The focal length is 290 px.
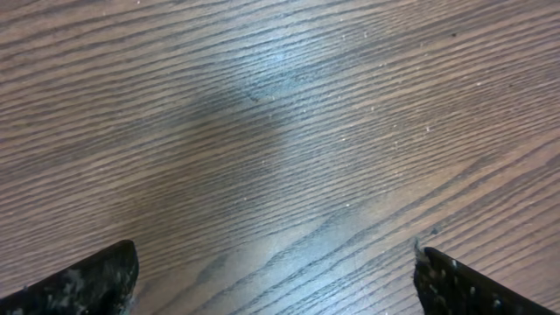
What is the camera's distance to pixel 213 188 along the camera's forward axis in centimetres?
16.9

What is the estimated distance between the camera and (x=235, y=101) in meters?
0.163

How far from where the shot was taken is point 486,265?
19.5 cm

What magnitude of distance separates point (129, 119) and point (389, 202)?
0.164 m

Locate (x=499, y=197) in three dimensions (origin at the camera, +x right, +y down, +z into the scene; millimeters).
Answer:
(146, 26, 189)

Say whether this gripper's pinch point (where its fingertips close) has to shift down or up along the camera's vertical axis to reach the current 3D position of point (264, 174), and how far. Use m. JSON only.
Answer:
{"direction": "up", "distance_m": 0.024}

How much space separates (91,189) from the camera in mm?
161

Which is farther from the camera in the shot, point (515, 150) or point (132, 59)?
point (515, 150)

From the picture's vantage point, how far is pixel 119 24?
0.151 m

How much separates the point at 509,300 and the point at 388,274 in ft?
0.448

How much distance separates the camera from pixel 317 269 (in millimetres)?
183

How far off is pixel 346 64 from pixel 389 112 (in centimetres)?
3.9

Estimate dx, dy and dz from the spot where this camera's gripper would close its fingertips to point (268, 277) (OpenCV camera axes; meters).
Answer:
(-0.007, 0.042, 0.085)

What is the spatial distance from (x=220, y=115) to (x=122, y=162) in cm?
6.2

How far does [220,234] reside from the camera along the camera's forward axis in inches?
6.81

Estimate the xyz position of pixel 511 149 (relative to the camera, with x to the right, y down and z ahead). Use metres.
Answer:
(0.151, -0.006, 0.185)

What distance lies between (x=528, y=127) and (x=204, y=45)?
8.29 inches

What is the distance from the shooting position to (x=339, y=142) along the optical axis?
0.566 feet

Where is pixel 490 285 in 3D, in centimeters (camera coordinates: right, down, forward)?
(5.0, 3.1, 6.7)

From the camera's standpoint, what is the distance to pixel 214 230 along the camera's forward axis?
17.2 centimetres

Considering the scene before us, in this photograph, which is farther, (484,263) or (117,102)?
(484,263)

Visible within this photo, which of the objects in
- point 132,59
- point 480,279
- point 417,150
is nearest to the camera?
point 480,279

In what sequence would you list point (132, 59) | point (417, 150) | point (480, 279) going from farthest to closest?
point (417, 150) > point (132, 59) > point (480, 279)

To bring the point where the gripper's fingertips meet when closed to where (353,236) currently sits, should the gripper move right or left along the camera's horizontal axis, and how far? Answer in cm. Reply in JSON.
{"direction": "right", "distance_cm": 4.7}

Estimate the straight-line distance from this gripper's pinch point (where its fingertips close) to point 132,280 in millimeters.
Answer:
48

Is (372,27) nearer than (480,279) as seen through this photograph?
No

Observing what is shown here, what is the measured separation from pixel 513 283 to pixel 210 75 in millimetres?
248
